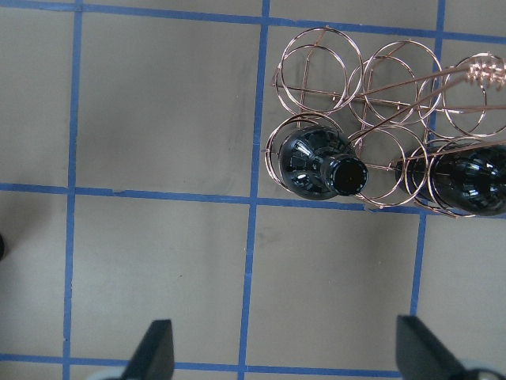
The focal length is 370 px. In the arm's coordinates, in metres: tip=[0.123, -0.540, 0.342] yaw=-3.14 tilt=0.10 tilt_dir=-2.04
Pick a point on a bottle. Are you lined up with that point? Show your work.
Bottle: pixel (322, 169)
Where the gripper would land: (255, 229)
Offset right in the image: about 0.042 m
Offset up in the image: about 0.071 m
Image right, in the arm's axes = (cos(yaw), sin(yaw)) = (cos(-3.14), sin(-3.14)) = (-1.000, -0.002)
Image up, in the arm's axes = (-sin(yaw), cos(yaw)) = (0.002, -1.000)
Move = offset right * image right + offset up * image up = 0.042 * (-1.000, -0.002) + 0.071 * (0.002, -1.000) = (-0.042, -0.071) m
New position = tip + move = (0.123, -0.540) + (-0.042, -0.071) = (0.081, -0.611) m
Length of the move = sqrt((-0.042)^2 + (-0.071)^2) = 0.082 m
Lined up (within 0.02 m)? 0.082 >= 0.02, so no
